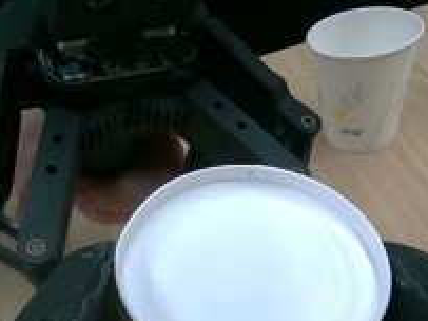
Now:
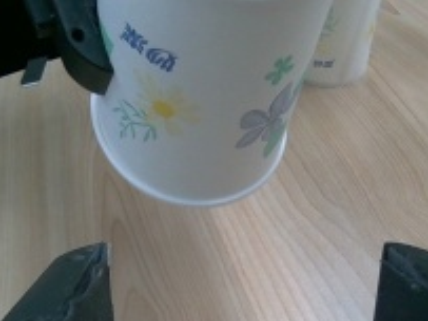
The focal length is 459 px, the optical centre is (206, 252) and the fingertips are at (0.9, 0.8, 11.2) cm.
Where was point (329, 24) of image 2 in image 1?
[358, 96]
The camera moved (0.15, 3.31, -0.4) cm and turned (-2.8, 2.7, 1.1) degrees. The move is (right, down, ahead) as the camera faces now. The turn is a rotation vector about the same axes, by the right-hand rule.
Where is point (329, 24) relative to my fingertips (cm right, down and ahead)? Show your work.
In image 1: (358, 96)
Lens distortion: small
Corrected for the turn = (358, 96) rotated by (2.8, -2.7, -1.1) degrees = (334, 70)
Disparity in y = 70 − 24 = 46 px
Pixels from centre = 70 − 252 = -182 px
Depth = (focal length × move down − pixels from centre × move ahead) ÷ disparity = (459 × 3.31 − (-182) × (-0.4)) ÷ 46 = (1519.29 − 72.8) ÷ 46 = 1446.49 ÷ 46 = 31.4 cm
Right of the camera ≈ 8.5 cm
Down from the camera ≈ -15.7 cm
From the fingertips = (right, down, depth) − fingertips = (8.5, -15.7, 31.4) − (0.9, 0.8, 11.2) = (7.6, -16.5, 20.2) cm
Between the fingers? no
